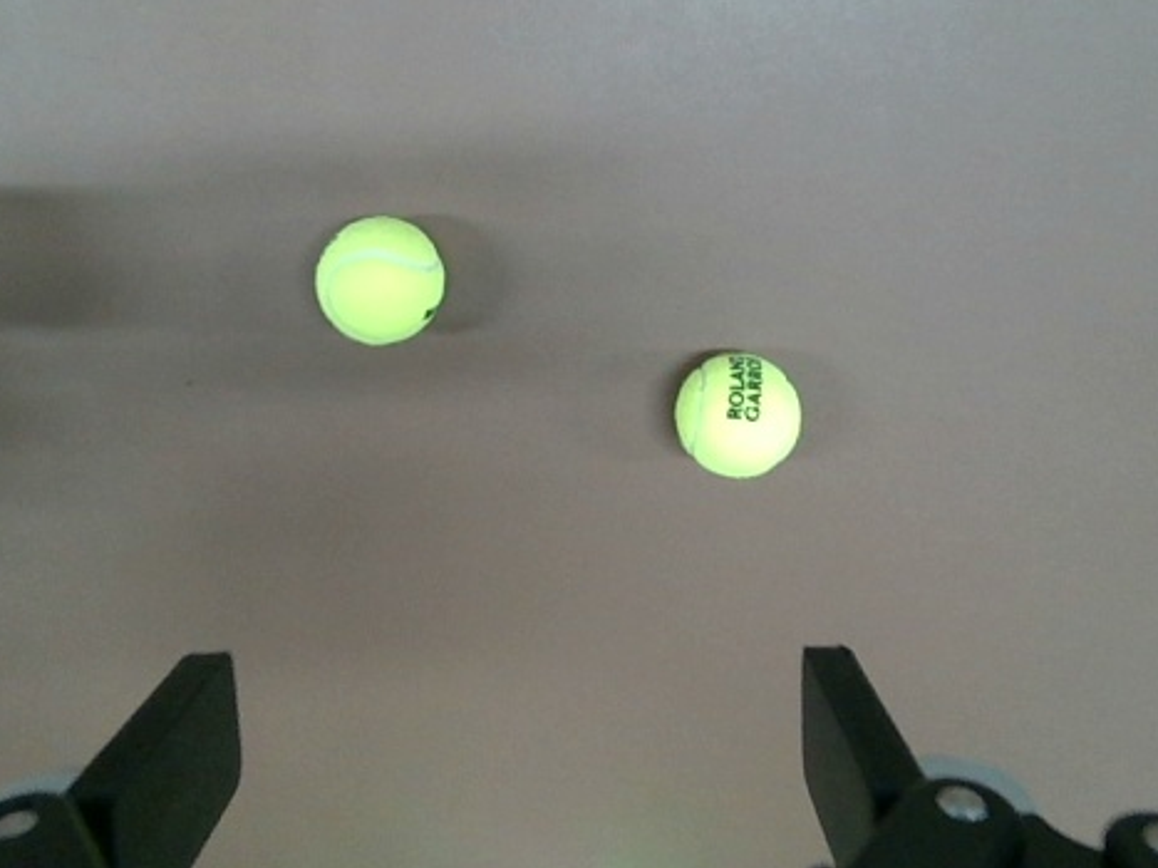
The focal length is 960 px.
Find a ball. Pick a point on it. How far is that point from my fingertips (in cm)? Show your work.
Where the fingertips would meet: pixel (520, 665), depth ≈ 16.4 cm
Ball: pixel (740, 417), depth ≈ 50.8 cm
Forward = object depth - fingertip depth = 50.8 - 16.4 = 34.4 cm
Right of the fingertips ≈ 9.3 cm
Down from the fingertips ≈ -0.6 cm
Total distance = √(forward² + right² + down²) = √(34.4² + 9.3² + (-0.6)²) = 35.6 cm
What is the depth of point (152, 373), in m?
0.57
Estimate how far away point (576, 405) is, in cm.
57.2
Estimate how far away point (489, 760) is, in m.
0.64
